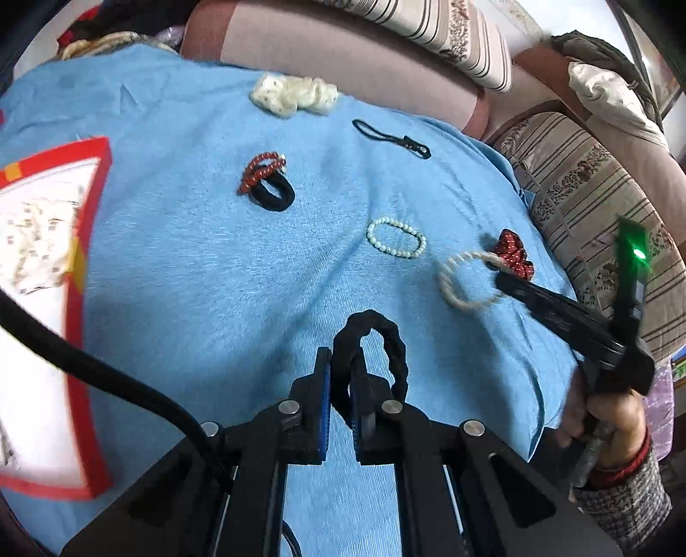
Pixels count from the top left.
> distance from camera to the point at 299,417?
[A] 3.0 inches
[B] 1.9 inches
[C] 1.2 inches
A
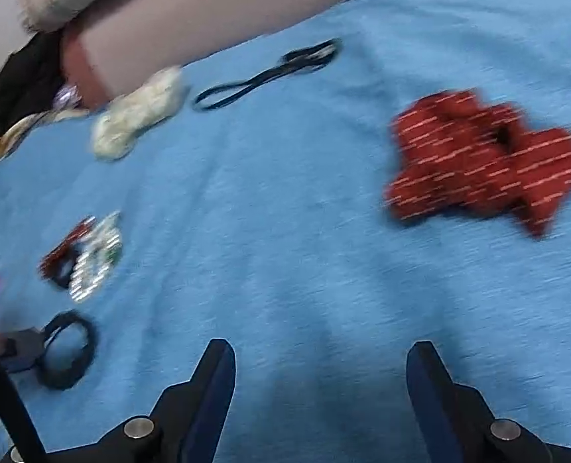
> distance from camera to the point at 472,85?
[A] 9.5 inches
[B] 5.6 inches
A
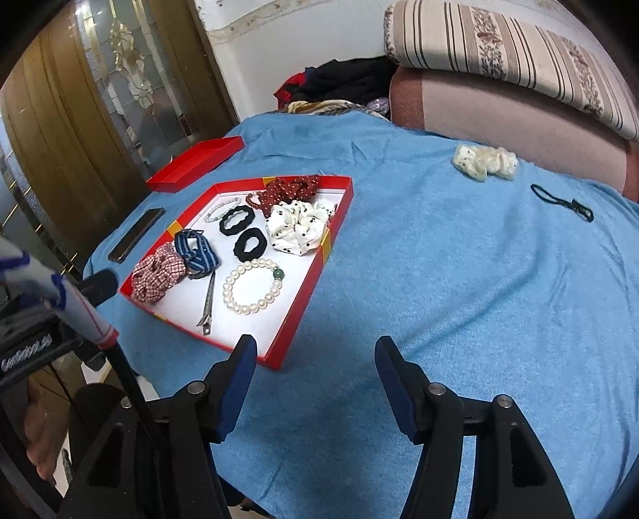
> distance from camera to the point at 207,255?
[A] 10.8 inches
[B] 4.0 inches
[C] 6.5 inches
A
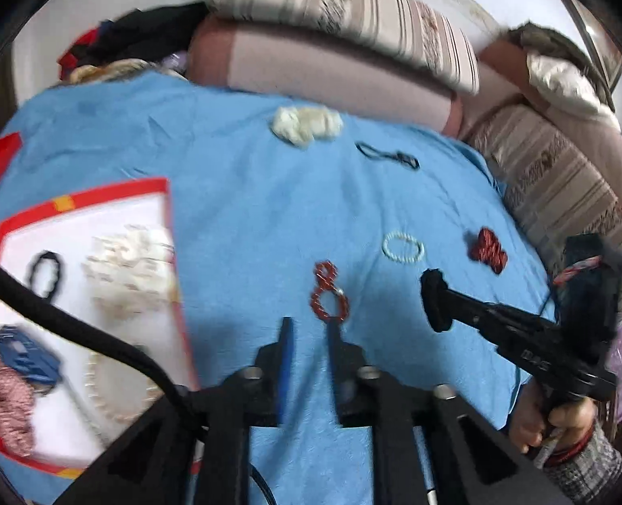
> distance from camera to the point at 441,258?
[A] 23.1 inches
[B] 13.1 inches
B
